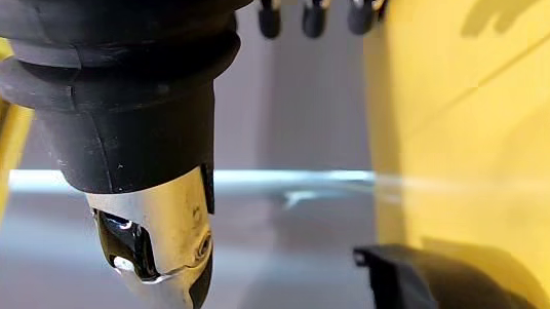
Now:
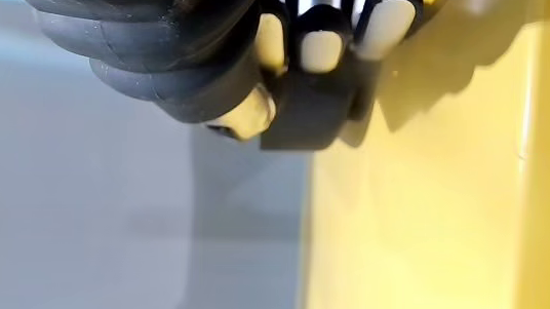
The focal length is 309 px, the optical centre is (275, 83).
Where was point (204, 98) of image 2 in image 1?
on the gripper
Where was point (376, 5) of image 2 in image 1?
moved
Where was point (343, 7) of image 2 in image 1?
moved
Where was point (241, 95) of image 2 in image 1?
on the gripper
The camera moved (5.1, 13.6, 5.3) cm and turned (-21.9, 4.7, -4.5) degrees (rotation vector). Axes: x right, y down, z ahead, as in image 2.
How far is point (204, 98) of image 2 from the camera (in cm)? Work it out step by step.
In image 1: it moves with the camera, so can't triangulate
Depth by eye ≈ 6.9 cm
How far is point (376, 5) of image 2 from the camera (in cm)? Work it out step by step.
In image 1: it moved, so can't triangulate
Depth by eye ≈ 9.3 cm
